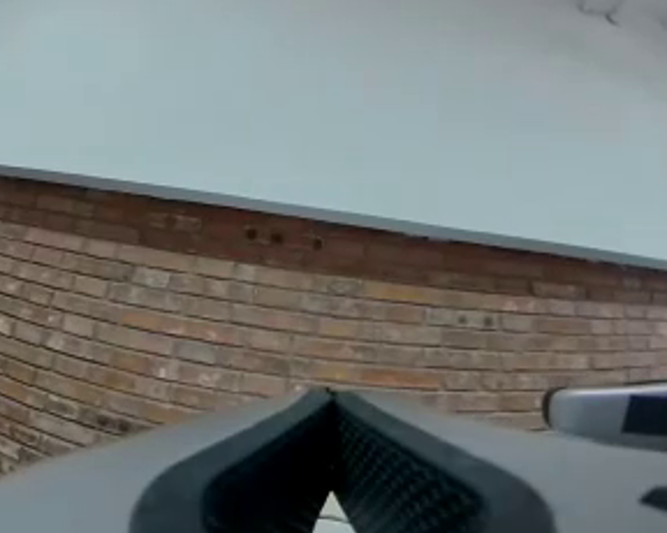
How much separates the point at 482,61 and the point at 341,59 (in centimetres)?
55.4

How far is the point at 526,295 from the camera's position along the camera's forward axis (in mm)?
1058

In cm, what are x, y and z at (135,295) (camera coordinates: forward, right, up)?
(92.2, -56.3, -9.3)

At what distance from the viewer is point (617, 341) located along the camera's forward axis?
1.058 m

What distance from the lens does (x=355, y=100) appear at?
0.996 meters

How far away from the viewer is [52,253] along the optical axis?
35.88 inches

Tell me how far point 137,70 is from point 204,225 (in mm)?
578

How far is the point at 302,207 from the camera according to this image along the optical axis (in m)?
0.902

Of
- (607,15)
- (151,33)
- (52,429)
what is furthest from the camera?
(607,15)

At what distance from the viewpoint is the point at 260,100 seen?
956mm

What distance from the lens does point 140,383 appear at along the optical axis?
86.7 cm

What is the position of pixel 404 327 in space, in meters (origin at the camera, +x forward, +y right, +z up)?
(0.992, 0.201, -0.178)

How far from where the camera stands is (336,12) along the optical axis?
1.090 m

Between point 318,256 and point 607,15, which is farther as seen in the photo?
point 607,15

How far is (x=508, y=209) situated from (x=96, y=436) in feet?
4.392

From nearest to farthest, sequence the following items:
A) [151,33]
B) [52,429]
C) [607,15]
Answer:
[52,429], [151,33], [607,15]

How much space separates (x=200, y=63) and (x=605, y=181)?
1.471 m

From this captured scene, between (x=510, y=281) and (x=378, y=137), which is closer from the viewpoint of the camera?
(x=378, y=137)

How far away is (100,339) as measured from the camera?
879 mm

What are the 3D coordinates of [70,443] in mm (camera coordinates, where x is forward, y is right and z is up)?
(798, -720, -516)

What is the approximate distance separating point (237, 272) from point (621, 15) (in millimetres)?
2375

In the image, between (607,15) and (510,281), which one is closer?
(510,281)

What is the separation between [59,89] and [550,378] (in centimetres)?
186.6
